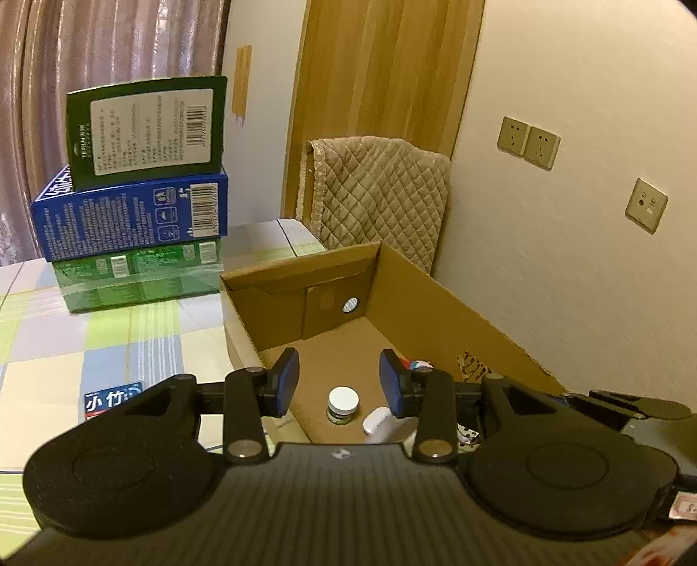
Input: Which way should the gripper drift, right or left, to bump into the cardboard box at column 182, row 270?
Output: left
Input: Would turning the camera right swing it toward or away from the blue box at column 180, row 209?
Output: away from
